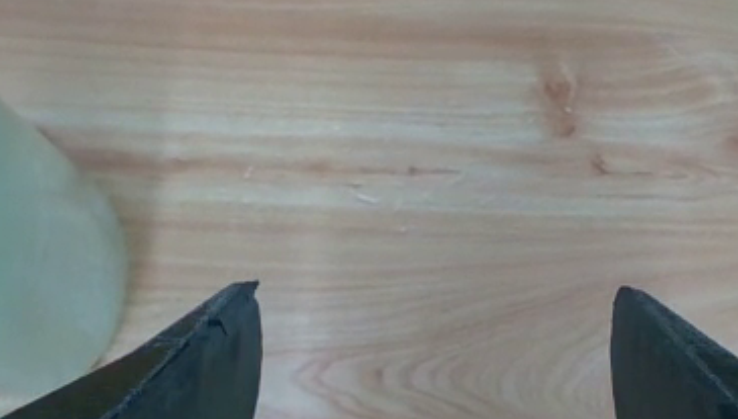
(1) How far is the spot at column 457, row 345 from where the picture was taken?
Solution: 13 inches.
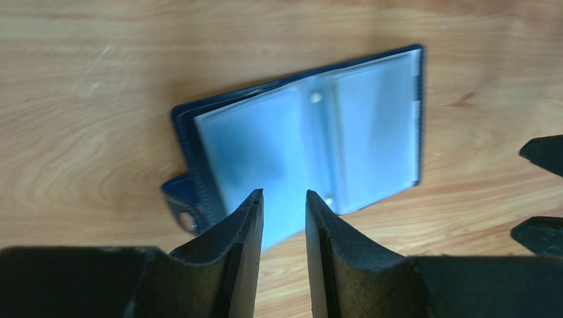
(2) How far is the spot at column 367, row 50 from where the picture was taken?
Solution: 7 inches.
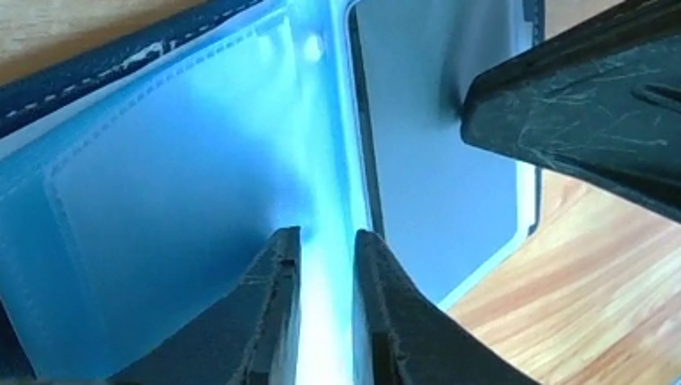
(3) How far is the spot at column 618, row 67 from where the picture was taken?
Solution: 6 inches.
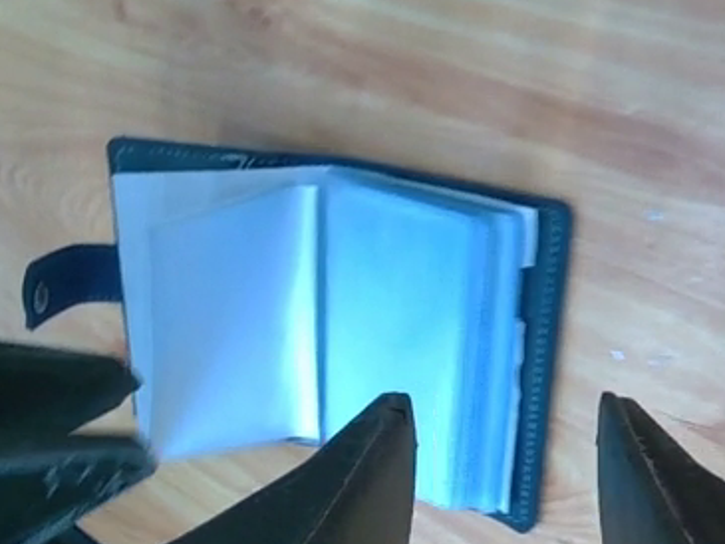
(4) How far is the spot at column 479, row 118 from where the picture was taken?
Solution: 9 inches.
